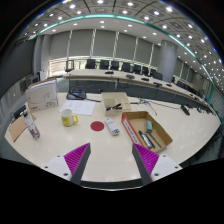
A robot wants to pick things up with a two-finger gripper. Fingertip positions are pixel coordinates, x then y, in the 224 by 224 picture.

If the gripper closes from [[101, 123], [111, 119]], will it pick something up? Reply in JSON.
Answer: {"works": false, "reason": "off_balance"}

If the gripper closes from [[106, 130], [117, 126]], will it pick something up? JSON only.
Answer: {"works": true}

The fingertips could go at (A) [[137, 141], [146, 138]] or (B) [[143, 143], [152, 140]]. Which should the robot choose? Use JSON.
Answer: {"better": "B", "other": "finger_hits_object"}

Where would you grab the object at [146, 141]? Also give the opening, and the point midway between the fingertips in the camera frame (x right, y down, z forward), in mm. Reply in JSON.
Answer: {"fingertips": [[142, 141], [152, 139]], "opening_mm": 84, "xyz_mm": [222, 184, 503]}

